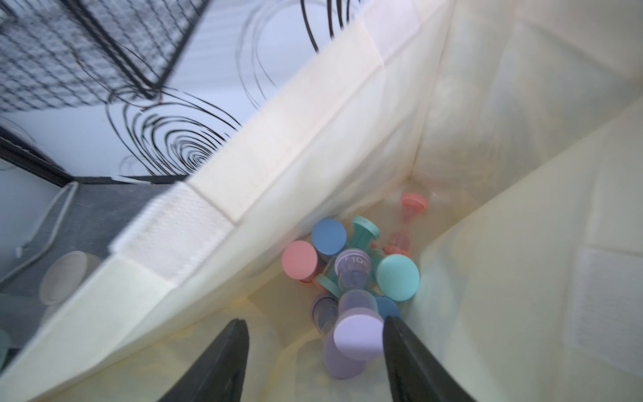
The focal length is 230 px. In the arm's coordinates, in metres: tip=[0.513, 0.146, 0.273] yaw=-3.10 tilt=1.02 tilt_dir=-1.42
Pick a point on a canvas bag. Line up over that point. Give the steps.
Canvas bag: pixel (320, 155)
Where the gripper would land: (336, 337)
Error right in the picture: about 0.001 m
Error up in the picture: about 0.093 m
Picture right, in the arm's axes = (cos(yaw), sin(yaw)) = (cos(-3.10), sin(-3.10)) = (-0.999, -0.042)
Picture up, in the arm's axes = (-sin(yaw), cos(yaw)) = (0.042, -0.999)
Move = error right * picture right + error up * picture up = 0.001 * (-0.999, -0.042) + 0.093 * (0.042, -0.999) = (0.003, -0.093) m
New position = tip + move = (0.513, 0.146) + (0.003, -0.093) = (0.516, 0.053) m
Length of the move = sqrt(0.003^2 + (-0.093)^2) = 0.093 m
Lined up before the move (within 0.02 m)? 0.093 >= 0.02, so no
